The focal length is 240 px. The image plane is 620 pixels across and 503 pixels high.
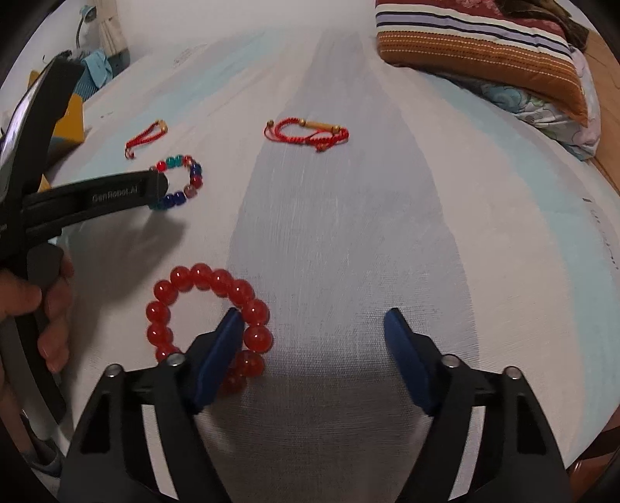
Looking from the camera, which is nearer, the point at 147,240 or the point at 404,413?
the point at 404,413

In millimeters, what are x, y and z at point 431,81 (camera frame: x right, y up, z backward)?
(279, 416, -421)

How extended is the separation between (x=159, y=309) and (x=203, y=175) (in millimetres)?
113

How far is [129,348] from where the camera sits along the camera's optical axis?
99 millimetres

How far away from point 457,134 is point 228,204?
0.929 feet

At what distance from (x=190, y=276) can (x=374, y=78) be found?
1.569ft

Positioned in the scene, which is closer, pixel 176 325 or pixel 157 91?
pixel 176 325

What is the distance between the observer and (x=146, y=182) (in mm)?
108

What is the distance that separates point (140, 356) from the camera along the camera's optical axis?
9.8cm

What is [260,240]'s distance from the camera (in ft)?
0.461

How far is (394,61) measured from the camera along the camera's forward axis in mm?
493

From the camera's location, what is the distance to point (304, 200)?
0.519 ft

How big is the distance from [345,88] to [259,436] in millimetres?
419

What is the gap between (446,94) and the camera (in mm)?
370

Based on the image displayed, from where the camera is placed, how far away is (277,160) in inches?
7.10

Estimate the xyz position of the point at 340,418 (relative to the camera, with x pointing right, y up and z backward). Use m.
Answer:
(0.011, -0.077, -0.091)

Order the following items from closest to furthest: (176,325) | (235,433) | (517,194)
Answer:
(235,433) → (176,325) → (517,194)
